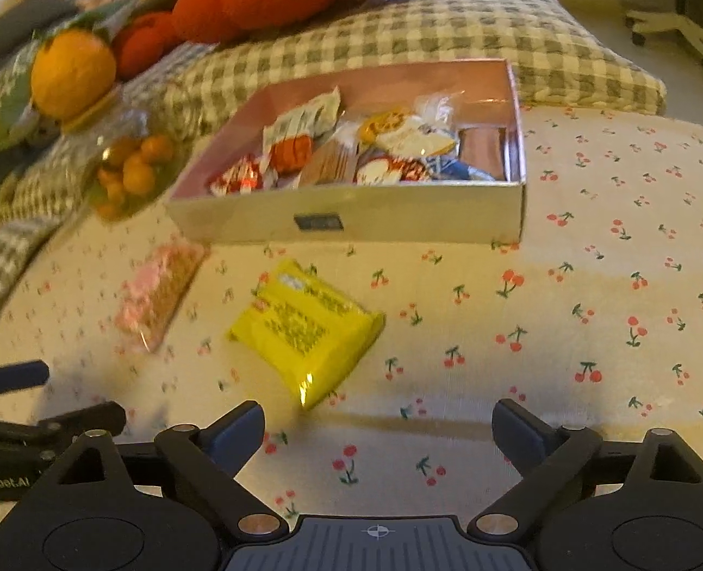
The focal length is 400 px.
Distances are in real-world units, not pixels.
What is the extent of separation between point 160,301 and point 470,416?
0.213 meters

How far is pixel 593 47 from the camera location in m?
0.302

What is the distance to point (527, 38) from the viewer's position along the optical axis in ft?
1.042

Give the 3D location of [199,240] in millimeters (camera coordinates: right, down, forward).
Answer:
(-121, -37, 307)

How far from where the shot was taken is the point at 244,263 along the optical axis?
28.4 centimetres

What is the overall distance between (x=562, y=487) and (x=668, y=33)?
2156 mm

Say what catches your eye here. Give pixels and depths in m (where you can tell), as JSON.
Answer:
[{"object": "yellow packet", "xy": [308, 330], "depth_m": 0.201}, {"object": "pink packet", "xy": [158, 297], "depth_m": 0.260}, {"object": "glass jar", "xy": [128, 173]}]

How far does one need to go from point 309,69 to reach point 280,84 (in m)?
0.034

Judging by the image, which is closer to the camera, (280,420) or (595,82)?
(280,420)

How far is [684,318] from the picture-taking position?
16.8cm

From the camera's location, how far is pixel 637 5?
131.4 cm

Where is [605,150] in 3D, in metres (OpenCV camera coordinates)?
(0.204, -0.114, 0.270)

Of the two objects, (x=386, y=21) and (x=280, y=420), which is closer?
(x=280, y=420)

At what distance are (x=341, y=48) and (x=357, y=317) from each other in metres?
0.321

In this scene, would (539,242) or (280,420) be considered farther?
(539,242)

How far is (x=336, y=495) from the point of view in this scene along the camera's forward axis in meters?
0.165

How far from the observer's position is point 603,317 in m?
0.184

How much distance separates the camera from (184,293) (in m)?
0.285
